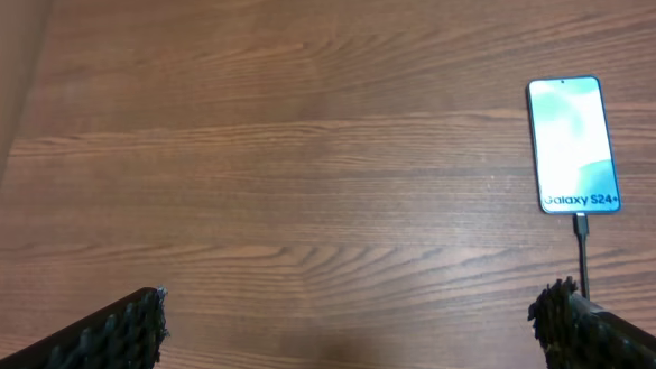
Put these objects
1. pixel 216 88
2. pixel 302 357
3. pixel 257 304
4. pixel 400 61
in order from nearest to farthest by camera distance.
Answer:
1. pixel 302 357
2. pixel 257 304
3. pixel 400 61
4. pixel 216 88

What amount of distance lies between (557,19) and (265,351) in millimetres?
531

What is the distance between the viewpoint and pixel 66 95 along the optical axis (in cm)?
58.5

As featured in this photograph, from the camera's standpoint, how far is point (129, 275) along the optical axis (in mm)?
476

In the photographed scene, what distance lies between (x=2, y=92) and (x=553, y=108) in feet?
2.584

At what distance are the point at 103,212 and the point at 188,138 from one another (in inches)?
6.12

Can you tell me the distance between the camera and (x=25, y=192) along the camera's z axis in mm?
550

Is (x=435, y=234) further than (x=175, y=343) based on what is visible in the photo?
No

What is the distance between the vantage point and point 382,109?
0.458m

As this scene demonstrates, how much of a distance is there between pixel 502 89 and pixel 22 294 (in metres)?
0.681

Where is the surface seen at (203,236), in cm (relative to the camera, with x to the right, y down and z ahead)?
(-15.7, 6.5, 46.7)

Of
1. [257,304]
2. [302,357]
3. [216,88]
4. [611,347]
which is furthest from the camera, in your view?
[216,88]

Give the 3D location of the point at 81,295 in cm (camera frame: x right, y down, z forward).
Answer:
(-32.2, 14.5, 48.4)

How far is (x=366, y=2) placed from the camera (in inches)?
19.95

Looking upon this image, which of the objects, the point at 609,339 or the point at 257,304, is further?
the point at 257,304

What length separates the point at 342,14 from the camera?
20.08 inches

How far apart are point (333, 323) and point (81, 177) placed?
0.419m

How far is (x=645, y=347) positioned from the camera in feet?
0.207

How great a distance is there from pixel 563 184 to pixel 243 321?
0.389 m

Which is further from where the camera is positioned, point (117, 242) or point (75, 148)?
point (75, 148)

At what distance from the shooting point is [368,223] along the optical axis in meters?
0.424

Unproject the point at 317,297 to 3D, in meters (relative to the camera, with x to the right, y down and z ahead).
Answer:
(-0.011, 0.128, 0.415)

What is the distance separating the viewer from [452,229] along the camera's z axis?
1.318 ft
